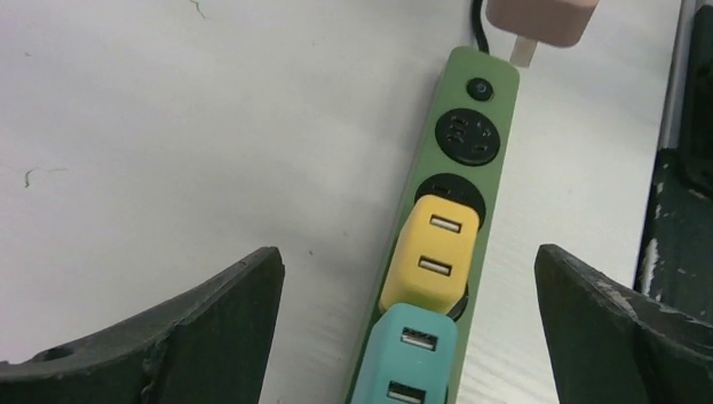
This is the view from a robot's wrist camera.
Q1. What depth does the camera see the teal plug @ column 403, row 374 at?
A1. 6.2 in.

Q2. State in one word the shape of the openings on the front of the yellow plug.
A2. Rectangular

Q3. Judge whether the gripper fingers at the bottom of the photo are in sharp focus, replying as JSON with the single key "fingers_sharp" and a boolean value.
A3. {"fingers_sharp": false}

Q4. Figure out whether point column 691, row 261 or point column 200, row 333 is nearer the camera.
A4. Point column 200, row 333.

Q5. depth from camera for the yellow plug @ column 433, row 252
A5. 7.1 in.

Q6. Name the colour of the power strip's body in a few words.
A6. Muted green

